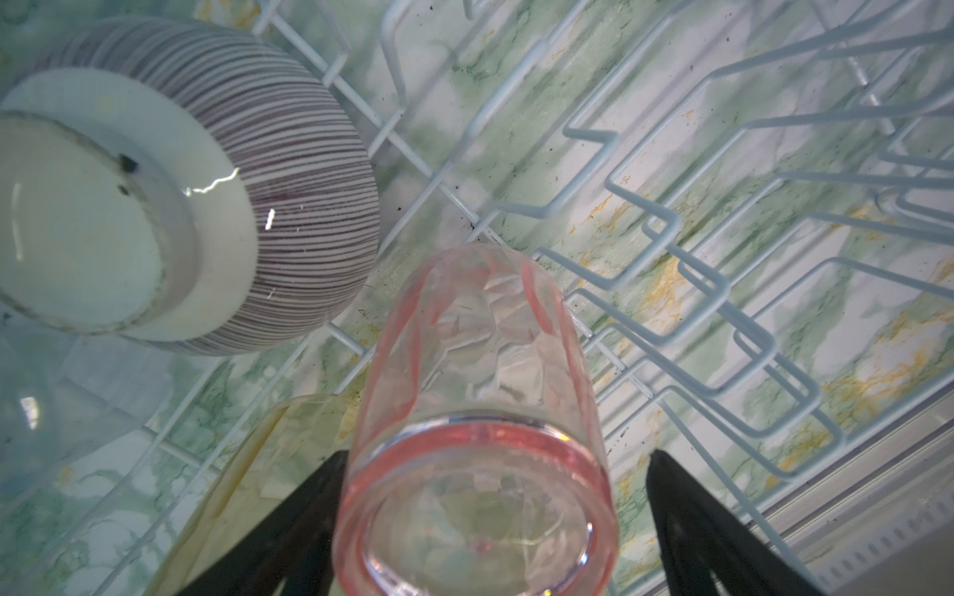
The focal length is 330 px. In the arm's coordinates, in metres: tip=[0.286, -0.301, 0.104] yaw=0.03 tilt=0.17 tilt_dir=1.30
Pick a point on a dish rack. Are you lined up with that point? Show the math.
Dish rack: pixel (644, 379)
Going straight down, the gripper lands at: (494, 469)
Offset right in the picture ≈ 0.095 m
Offset up in the picture ≈ -0.039 m (as if seen from straight overhead; perspective puts the point's pixel above the landing spot)
Picture right, in the arm's axes = (cos(yaw), sin(yaw)) = (cos(0.03), sin(0.03)) = (1.000, 0.030)
Picture up, in the arm's axes = (-sin(yaw), cos(yaw)) = (-0.030, 1.000)
Move = offset right * picture right + offset up * picture up = 0.095 * (1.000, 0.030) + (-0.039) * (-0.030, 1.000) = (0.096, -0.036) m
Target = tip + move = (0.286, -0.301) + (0.096, -0.036) = (0.382, -0.337) m
Distance to move = sqrt(0.096^2 + (-0.036)^2) = 0.103 m
Lined up (within 0.02 m)? 0.103 >= 0.02, so no
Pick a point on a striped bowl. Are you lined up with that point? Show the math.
Striped bowl: pixel (187, 166)
Going straight down, the gripper lands at: (494, 469)
Offset right in the picture ≈ -0.079 m
Offset up in the picture ≈ 0.076 m
Picture right, in the arm's axes = (cos(yaw), sin(yaw)) = (cos(0.03), sin(0.03)) = (1.000, 0.030)
Picture up, in the arm's axes = (-sin(yaw), cos(yaw)) = (-0.030, 1.000)
Move = offset right * picture right + offset up * picture up = -0.079 * (1.000, 0.030) + 0.076 * (-0.030, 1.000) = (-0.081, 0.074) m
Target = tip + move = (0.286, -0.301) + (-0.081, 0.074) = (0.205, -0.227) m
Distance to move = sqrt((-0.081)^2 + 0.074^2) = 0.110 m
Lined up (within 0.02 m)? 0.110 >= 0.02, so no
